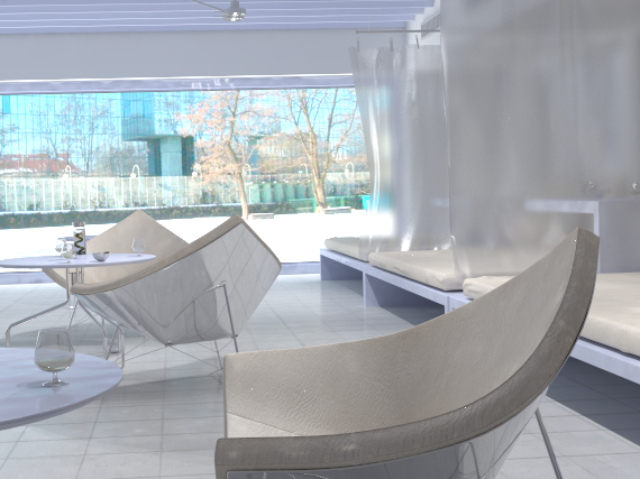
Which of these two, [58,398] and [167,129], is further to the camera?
[167,129]

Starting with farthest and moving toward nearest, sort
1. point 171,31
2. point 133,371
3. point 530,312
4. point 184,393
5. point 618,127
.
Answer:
point 171,31 → point 618,127 → point 133,371 → point 184,393 → point 530,312

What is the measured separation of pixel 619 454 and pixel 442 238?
13.8ft

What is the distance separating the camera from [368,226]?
7241 mm

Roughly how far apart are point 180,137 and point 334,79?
2306mm

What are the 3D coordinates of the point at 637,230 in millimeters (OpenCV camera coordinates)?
(1597, -47, 5160)

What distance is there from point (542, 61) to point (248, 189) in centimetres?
687

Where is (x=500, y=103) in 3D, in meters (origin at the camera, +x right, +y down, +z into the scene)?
(0.90, -0.68, 5.03)

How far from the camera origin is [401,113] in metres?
7.21

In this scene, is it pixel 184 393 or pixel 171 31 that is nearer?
pixel 184 393

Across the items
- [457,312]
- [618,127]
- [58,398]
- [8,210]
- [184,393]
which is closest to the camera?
[58,398]

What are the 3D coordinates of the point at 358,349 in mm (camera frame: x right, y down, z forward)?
(89, 256, 2338)

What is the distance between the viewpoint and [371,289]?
7166 millimetres

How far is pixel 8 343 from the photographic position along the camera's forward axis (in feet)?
15.9

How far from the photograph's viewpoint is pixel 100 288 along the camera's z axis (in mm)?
4055

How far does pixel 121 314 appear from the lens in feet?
13.5

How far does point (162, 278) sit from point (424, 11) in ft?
19.6

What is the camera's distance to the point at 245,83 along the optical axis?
9951 mm

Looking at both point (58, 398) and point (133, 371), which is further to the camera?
point (133, 371)

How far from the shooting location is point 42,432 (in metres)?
3.54

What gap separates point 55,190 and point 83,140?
66 centimetres

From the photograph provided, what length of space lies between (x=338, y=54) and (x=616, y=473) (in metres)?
7.45

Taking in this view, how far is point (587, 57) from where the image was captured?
16.6 ft
